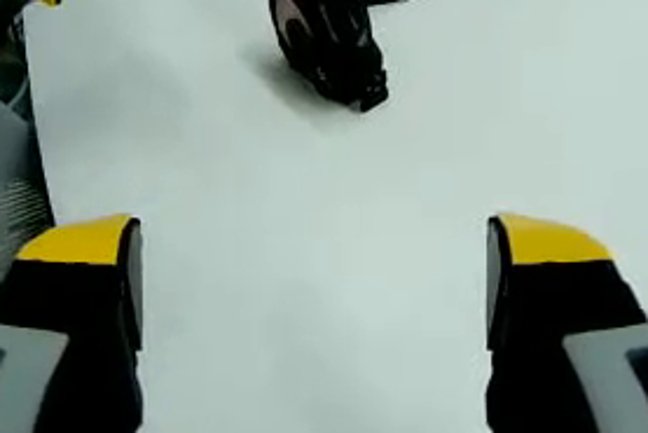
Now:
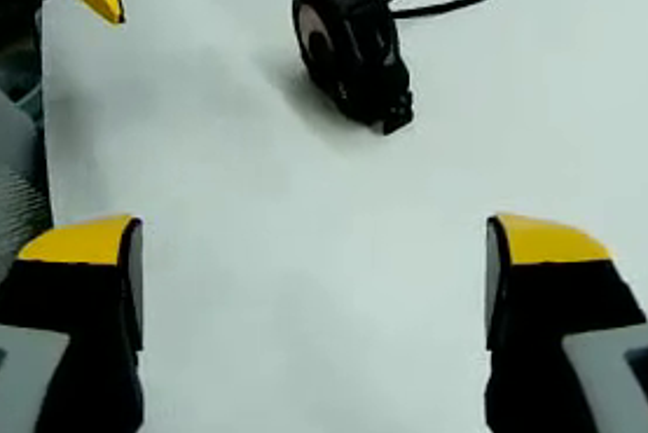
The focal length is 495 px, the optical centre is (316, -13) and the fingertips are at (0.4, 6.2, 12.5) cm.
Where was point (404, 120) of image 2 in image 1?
[380, 97]
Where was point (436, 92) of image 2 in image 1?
[409, 76]
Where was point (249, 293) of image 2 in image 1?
[241, 292]
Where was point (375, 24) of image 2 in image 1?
[348, 8]
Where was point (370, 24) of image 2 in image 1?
[344, 8]
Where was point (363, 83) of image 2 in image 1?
[339, 65]
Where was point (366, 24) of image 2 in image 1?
[339, 8]
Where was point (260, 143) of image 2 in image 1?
[245, 136]
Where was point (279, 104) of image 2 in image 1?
[262, 93]
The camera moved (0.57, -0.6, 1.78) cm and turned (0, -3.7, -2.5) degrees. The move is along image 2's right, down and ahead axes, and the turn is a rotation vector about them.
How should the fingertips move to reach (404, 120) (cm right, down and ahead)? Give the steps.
Match in image 1: (380, 97)
Lens distortion: too large to triangulate
Depth by eye ~ 30.5 cm
Right of the camera ~ 5.6 cm
Down from the camera ~ 8.5 cm
Offset = (right, down, depth) - fingertips = (5.6, 8.5, 30.5) - (0.4, 6.2, 12.5) = (5.2, 2.3, 18.0) cm
Between the fingers? no
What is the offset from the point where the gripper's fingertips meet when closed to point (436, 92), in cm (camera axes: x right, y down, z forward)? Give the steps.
Match in image 1: (409, 76)
Lens distortion: too large to triangulate
Depth by eye ~ 33.4 cm
Right of the camera ~ 8.4 cm
Down from the camera ~ 7.3 cm
Offset = (right, down, depth) - fingertips = (8.4, 7.3, 33.4) - (0.4, 6.2, 12.5) = (8.0, 1.1, 20.9) cm
Between the fingers? no
